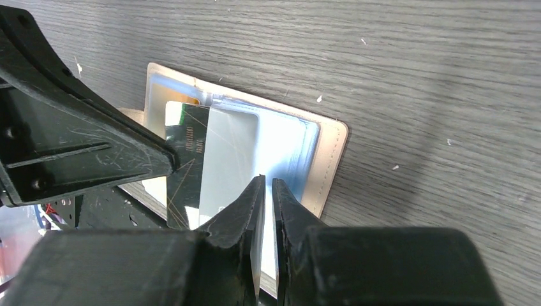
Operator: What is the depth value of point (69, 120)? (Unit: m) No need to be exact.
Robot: approximately 0.15 m
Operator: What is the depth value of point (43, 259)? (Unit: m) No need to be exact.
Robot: approximately 0.03 m
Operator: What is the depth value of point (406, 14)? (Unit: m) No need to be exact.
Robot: approximately 0.11 m
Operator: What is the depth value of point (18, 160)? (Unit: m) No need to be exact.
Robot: approximately 0.14 m
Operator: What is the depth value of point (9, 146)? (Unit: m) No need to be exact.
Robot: approximately 0.14 m
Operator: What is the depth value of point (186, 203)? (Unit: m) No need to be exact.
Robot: approximately 0.19 m
